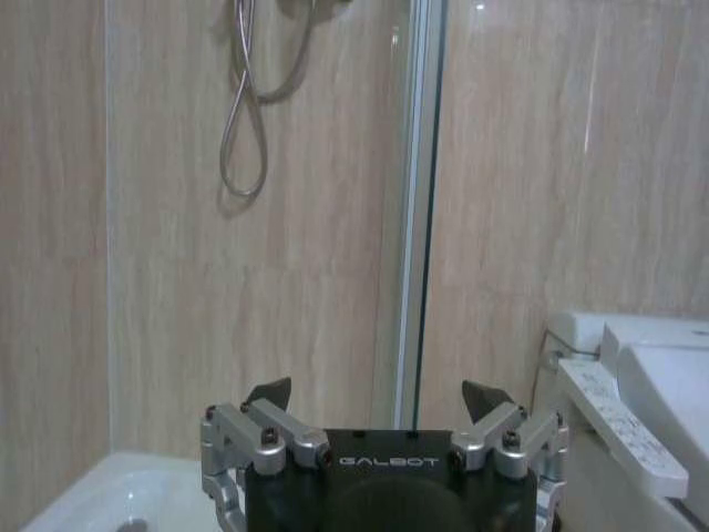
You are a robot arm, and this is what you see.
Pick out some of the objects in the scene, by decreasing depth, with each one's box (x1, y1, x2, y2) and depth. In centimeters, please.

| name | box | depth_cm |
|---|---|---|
| silver shower hose | [219, 0, 317, 200] | 98.6 |
| white bathtub | [24, 453, 219, 532] | 96.6 |
| white electronic toilet | [533, 313, 709, 532] | 67.8 |

